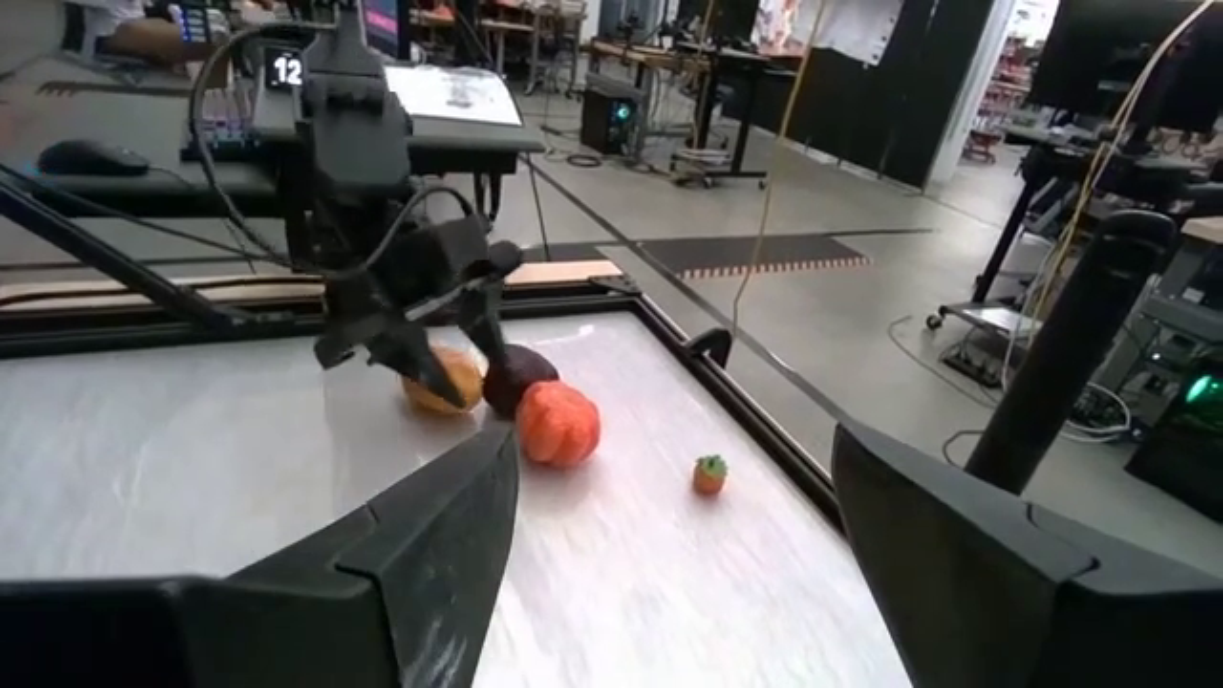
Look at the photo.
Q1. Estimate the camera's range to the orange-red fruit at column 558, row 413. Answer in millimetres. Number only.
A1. 557

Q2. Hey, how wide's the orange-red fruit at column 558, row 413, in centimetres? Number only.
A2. 7.4

